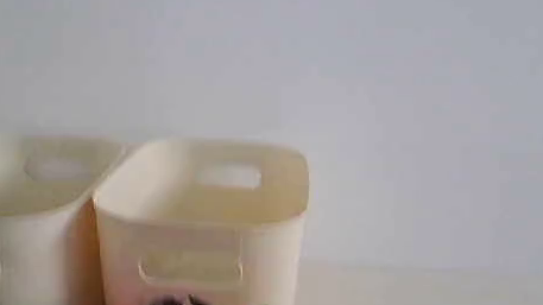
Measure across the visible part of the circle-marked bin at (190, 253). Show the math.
True size ≈ 15.7 cm
Edges: (97, 227), (298, 253)
Size in pixels = √((298 − 97)² + (253 − 227)²) = 203 px
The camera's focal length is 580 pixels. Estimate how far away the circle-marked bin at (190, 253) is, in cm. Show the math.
Depth = focal length × true size ÷ size in pixels = 580 × 15.7 ÷ 203 = 44.9 cm
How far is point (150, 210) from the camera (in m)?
0.633
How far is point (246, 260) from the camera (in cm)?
43.4
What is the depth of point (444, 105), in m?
0.633
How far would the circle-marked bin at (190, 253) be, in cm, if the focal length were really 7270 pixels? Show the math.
Depth = focal length × true size ÷ size in pixels = 7270 × 15.7 ÷ 203 = 562.3 cm
